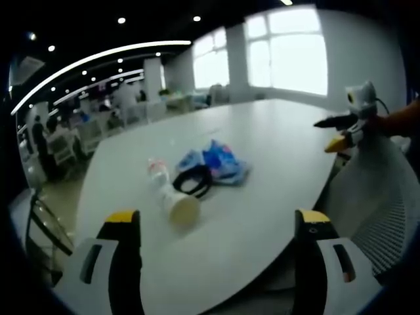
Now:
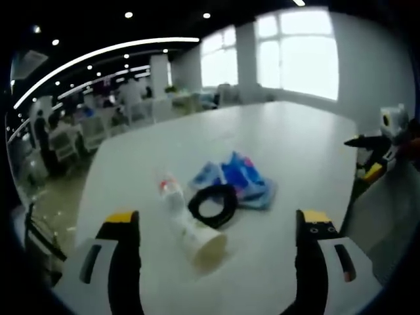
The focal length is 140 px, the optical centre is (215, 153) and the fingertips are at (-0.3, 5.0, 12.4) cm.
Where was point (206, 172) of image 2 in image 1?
[189, 158]
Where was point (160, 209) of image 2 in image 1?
[150, 191]
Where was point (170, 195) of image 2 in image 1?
[158, 176]
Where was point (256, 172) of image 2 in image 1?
[233, 156]
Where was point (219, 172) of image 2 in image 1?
[200, 157]
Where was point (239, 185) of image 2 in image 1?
[215, 166]
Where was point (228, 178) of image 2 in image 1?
[206, 161]
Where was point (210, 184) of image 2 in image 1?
[191, 167]
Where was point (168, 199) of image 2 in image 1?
[156, 180]
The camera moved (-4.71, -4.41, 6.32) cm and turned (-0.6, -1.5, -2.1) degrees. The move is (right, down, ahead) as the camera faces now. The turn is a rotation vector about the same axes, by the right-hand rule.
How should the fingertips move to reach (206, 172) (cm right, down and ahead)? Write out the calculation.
Match in image 1: (189, 158)
Lens distortion: too large to triangulate
Estimated depth ≈ 39.2 cm
Right of the camera = (x − centre x) × depth / focal length = (206 − 215) × 39.2 / 140 = -2.5 cm
Down from the camera = (y − centre y) × depth / focal length = (172 − 153) × 39.2 / 140 = 5.3 cm
Offset = (right, down, depth) − fingertips = (-2.5, 5.3, 39.2) − (-0.3, 5.0, 12.4) = (-2.2, 0.3, 26.8) cm
Would the fingertips close on that exact spot? no
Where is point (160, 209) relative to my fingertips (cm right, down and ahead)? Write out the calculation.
Match in image 1: (150, 191)
Lens distortion: too large to triangulate
Estimated depth ≈ 30.1 cm
Right of the camera ≈ -13.4 cm
Down from the camera ≈ 13.4 cm
Offset = (right, down, depth) − fingertips = (-13.4, 13.4, 30.1) − (-0.3, 5.0, 12.4) = (-13.1, 8.4, 17.7) cm
Would the fingertips close on that exact spot? no
